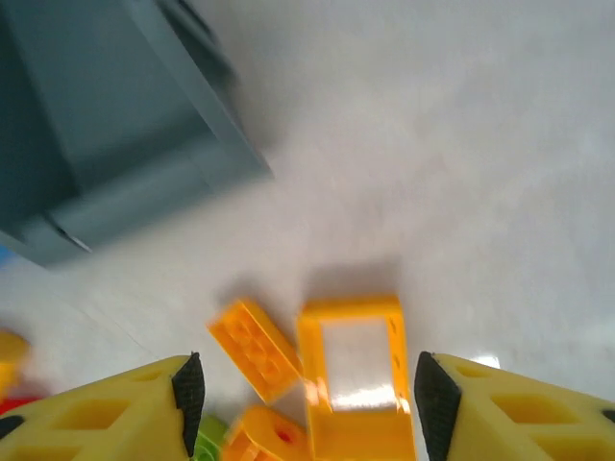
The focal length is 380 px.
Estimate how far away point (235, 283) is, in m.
0.265
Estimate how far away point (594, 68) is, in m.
0.222
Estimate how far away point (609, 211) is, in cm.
22.7
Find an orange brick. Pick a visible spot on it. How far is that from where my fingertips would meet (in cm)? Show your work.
Where the fingertips would meet: at (309, 374), depth ≈ 9.3 cm
Orange brick: at (255, 346), depth ≈ 24.6 cm
Forward = object depth - fingertip depth = 24.6 - 9.3 = 15.3 cm
Right of the fingertips ≈ -3.3 cm
Down from the fingertips ≈ 3.9 cm
Total distance = √(forward² + right² + down²) = √(15.3² + (-3.3)² + 3.9²) = 16.1 cm
